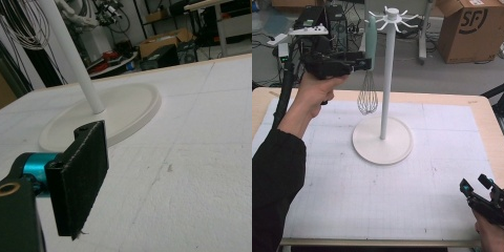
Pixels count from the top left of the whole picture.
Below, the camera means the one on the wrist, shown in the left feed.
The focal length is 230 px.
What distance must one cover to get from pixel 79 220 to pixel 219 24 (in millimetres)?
1963

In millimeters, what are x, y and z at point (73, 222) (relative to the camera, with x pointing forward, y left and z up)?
(73, 16, -30)

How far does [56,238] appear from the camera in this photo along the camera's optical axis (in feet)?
0.688

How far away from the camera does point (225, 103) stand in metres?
0.288

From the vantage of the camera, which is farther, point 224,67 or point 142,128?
point 224,67

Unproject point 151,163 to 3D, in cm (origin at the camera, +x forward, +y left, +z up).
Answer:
(24.5, -2.8, -4.0)

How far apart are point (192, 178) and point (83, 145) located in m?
0.148

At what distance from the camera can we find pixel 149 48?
2.542 metres

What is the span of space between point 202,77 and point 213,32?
98.58 inches

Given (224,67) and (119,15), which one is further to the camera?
(119,15)

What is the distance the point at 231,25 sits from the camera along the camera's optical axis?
1668 millimetres

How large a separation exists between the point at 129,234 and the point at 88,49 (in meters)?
3.045

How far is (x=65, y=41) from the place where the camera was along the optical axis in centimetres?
33.9

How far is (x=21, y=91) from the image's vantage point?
1.956m

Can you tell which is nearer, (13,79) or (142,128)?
(142,128)

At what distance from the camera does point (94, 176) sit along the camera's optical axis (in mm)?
90

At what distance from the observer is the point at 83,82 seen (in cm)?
36.4
